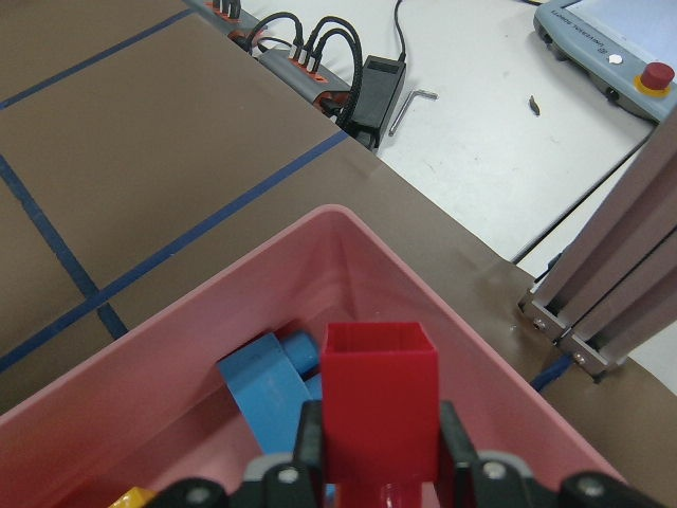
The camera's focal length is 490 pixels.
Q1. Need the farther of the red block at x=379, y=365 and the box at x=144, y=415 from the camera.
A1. The box.

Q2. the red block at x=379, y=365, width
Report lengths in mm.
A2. Around 32 millimeters.

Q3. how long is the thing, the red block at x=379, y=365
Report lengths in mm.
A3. Around 49 millimeters.

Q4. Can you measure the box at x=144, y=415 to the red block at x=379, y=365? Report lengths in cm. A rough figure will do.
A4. Around 20 centimeters.

